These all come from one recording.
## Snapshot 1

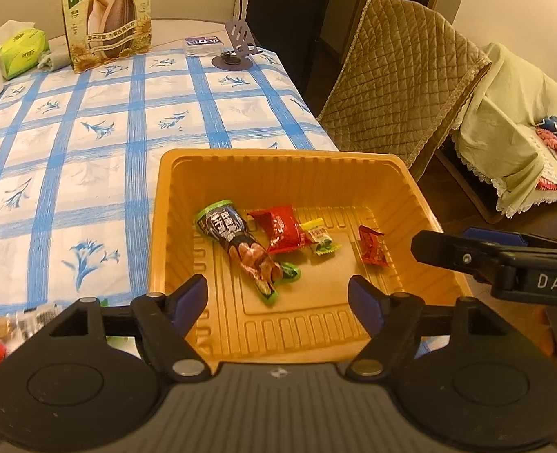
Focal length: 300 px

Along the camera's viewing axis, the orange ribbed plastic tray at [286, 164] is 12 in out.
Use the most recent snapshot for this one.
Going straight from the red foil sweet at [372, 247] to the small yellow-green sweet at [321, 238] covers 2 in.
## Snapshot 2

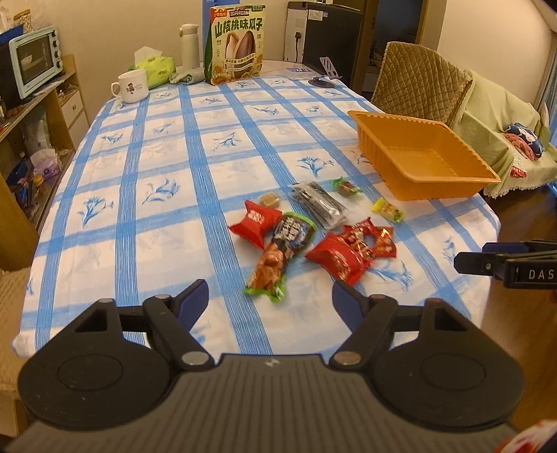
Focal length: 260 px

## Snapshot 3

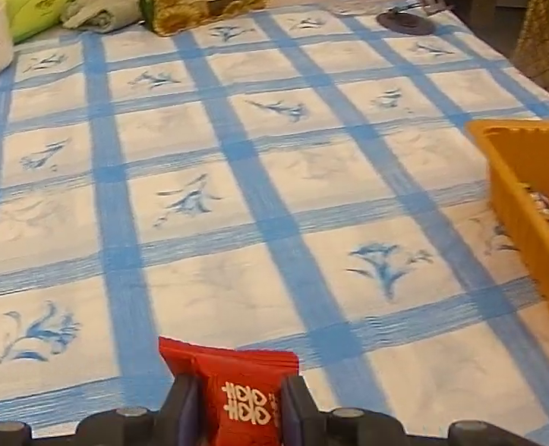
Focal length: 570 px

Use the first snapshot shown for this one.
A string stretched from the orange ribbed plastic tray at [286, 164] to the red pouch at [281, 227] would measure 3 in.
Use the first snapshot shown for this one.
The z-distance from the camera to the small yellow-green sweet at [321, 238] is 13 in.
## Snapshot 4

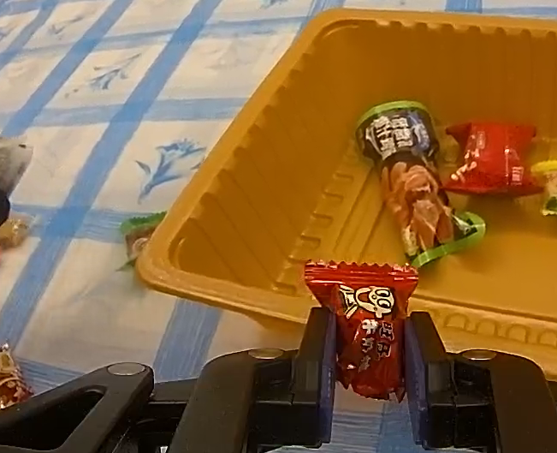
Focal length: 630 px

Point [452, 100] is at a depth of 14 in.
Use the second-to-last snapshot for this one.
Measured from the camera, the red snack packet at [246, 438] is 5 in away.
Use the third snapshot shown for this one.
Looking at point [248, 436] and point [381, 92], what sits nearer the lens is point [248, 436].
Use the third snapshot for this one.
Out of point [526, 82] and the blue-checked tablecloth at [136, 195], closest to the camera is the blue-checked tablecloth at [136, 195].
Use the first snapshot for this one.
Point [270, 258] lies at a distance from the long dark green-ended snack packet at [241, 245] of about 1 in.
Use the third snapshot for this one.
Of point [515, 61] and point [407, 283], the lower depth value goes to point [407, 283].
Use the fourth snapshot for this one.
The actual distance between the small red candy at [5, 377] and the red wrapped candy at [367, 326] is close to 10 in.
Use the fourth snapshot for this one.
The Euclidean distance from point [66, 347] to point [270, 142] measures 6 in.
